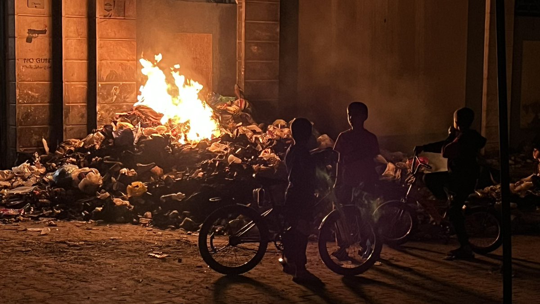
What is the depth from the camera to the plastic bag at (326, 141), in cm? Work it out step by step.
Edges: (317, 141), (334, 141)
True span parallel to the image plane ≈ 30.0 cm
Apparent span = 334 - 317 = 17 px
Focal length ≈ 780 px
Distance = focal length × true span / apparent span = 780 × 30.0 / 17 = 1376.5 cm
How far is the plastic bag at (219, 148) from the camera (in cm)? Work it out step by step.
Edges: (210, 146), (228, 150)
True span parallel to the image plane ≈ 30.9 cm
Apparent span = √((228 - 210)² + (150 - 146)²) = 18 px
Distance = focal length × true span / apparent span = 780 × 30.9 / 18 = 1339.0 cm
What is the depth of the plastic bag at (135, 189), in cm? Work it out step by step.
Edges: (126, 189), (147, 189)
True span parallel to the image plane ≈ 30.1 cm
Apparent span = 147 - 126 = 21 px
Distance = focal length × true span / apparent span = 780 × 30.1 / 21 = 1118.0 cm
